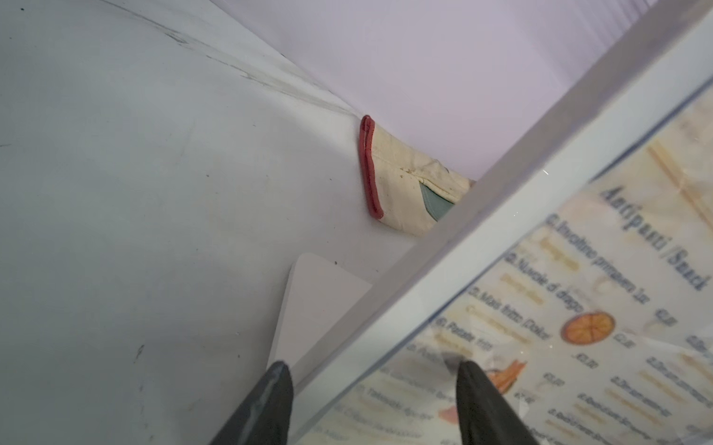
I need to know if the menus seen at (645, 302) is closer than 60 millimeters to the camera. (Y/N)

N

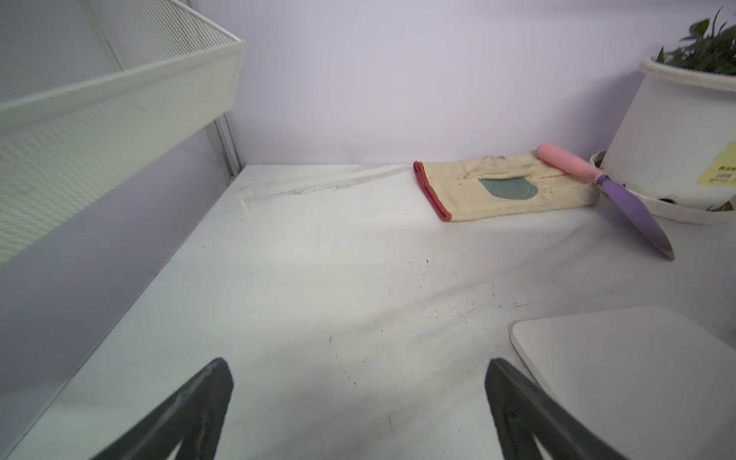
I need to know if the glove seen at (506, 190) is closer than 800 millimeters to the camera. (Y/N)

Y

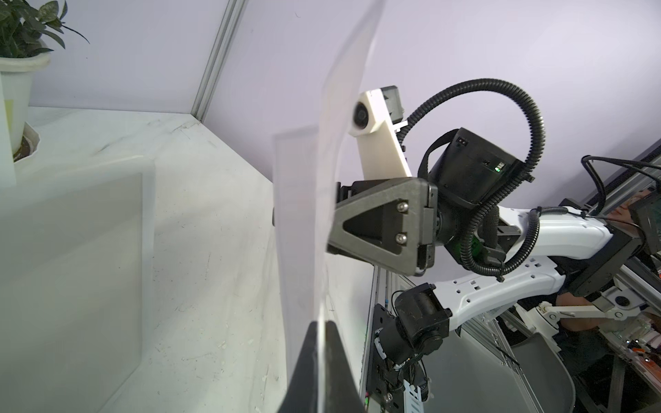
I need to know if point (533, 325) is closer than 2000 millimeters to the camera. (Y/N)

Y

